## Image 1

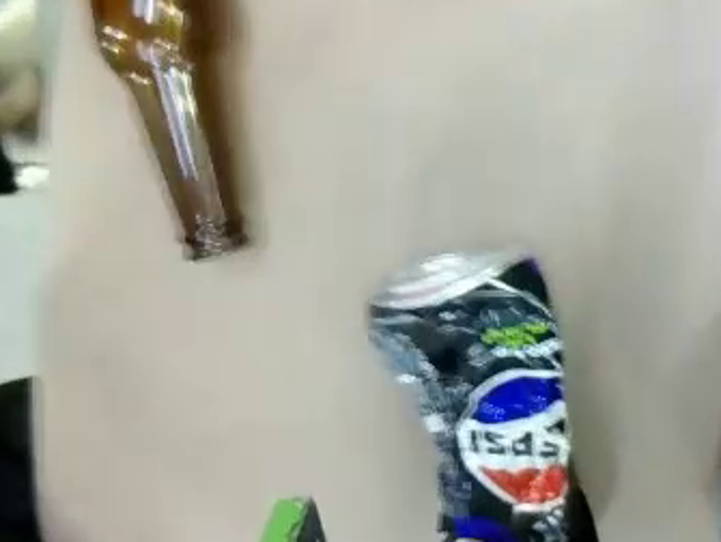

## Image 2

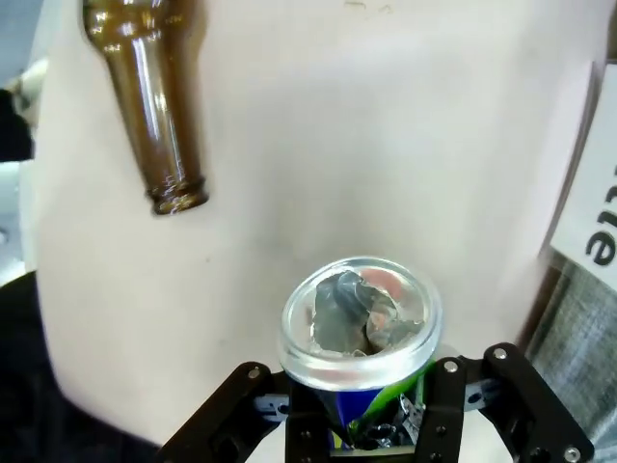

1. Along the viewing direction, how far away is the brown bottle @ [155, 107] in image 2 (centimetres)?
11.8
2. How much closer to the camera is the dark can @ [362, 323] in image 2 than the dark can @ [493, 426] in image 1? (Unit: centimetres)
14.2
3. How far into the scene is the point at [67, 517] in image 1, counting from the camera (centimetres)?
39.4
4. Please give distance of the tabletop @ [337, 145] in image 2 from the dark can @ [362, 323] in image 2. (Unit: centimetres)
8.6
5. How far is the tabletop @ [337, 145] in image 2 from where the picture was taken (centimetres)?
15.6
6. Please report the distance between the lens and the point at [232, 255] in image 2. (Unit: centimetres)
17.7
